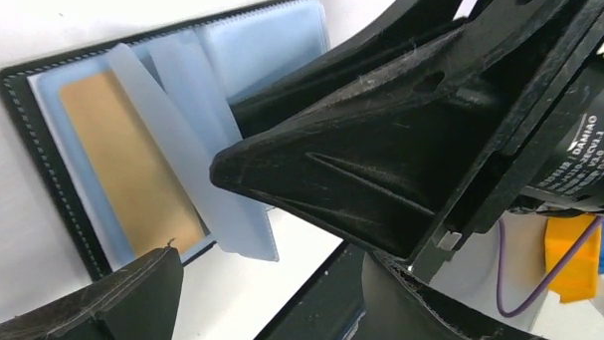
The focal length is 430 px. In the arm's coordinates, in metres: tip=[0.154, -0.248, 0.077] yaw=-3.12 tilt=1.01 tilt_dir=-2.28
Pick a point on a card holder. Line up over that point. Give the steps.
Card holder: at (20, 96)
Where the gripper would land: (165, 223)
Error right in the picture ~ -0.053 m
Error up in the picture ~ 0.055 m
Picture right, in the arm's axes = (cos(yaw), sin(yaw)) = (cos(-3.12), sin(-3.12)) = (-1.000, -0.022)
Picture up, in the arm's axes = (-sin(yaw), cos(yaw)) = (0.022, -1.000)
Move = error right * picture right + error up * picture up = -0.053 * (-1.000, -0.022) + 0.055 * (0.022, -1.000) = (0.054, -0.054) m
Target = tip + move = (0.154, -0.248) + (0.054, -0.054) = (0.208, -0.302) m
Length of the move = sqrt(0.054**2 + (-0.054)**2) = 0.076 m
Lined up before the move (within 0.02 m)? 0.076 >= 0.02, so no
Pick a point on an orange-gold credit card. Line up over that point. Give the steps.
Orange-gold credit card: at (128, 165)
Where the gripper would land: (165, 223)
Error right in the picture ~ -0.015 m
Error up in the picture ~ 0.028 m
Picture right, in the arm's axes = (cos(yaw), sin(yaw)) = (cos(-3.12), sin(-3.12)) = (-1.000, -0.022)
Picture up, in the arm's axes = (-sin(yaw), cos(yaw)) = (0.022, -1.000)
Move = error right * picture right + error up * picture up = -0.015 * (-1.000, -0.022) + 0.028 * (0.022, -1.000) = (0.016, -0.028) m
Target = tip + move = (0.154, -0.248) + (0.016, -0.028) = (0.170, -0.276) m
Length of the move = sqrt(0.016**2 + (-0.028)**2) = 0.032 m
Lined up before the move (within 0.02 m)? 0.032 >= 0.02, so no
